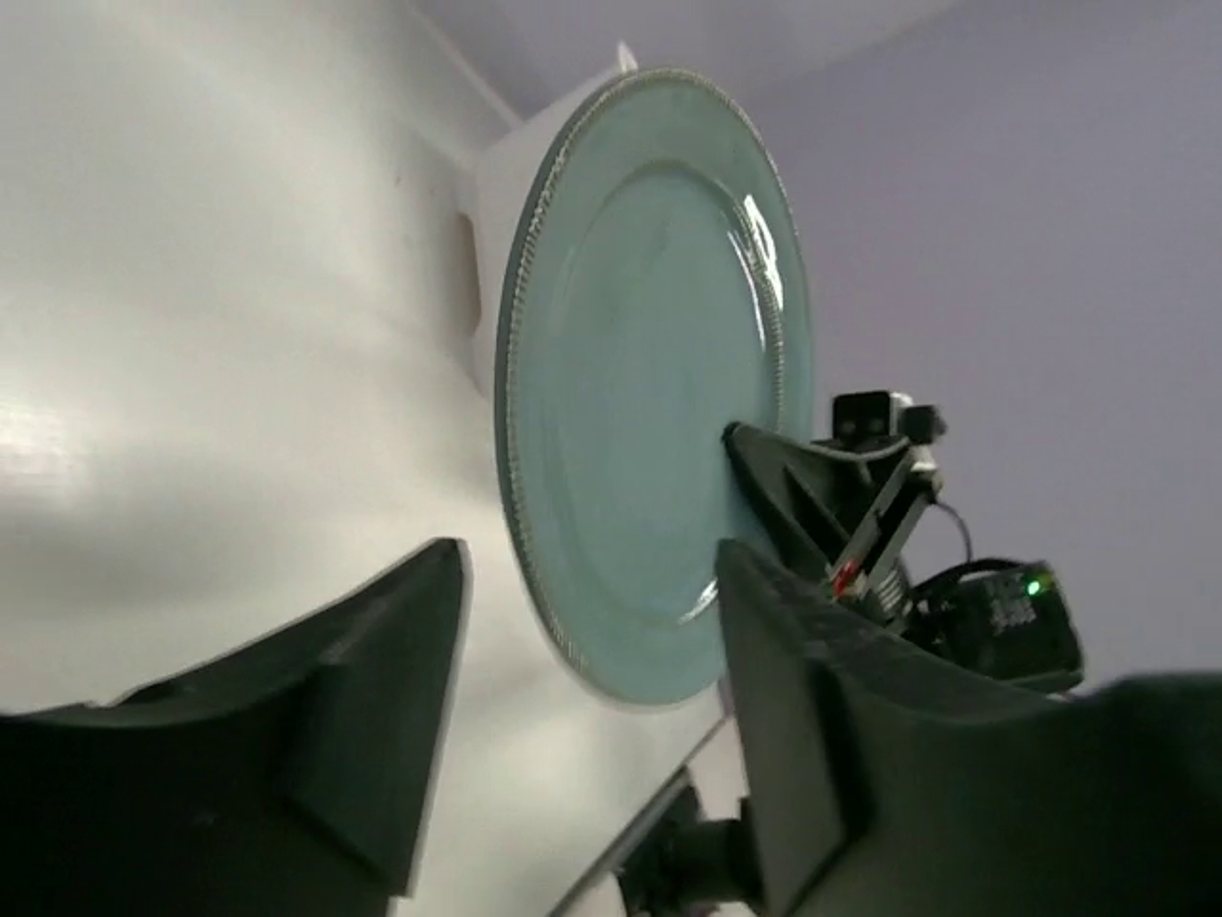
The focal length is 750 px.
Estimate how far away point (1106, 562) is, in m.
0.764
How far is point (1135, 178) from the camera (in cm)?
76.0
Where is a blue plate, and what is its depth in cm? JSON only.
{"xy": [655, 310], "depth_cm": 26.1}
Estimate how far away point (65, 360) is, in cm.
27.4
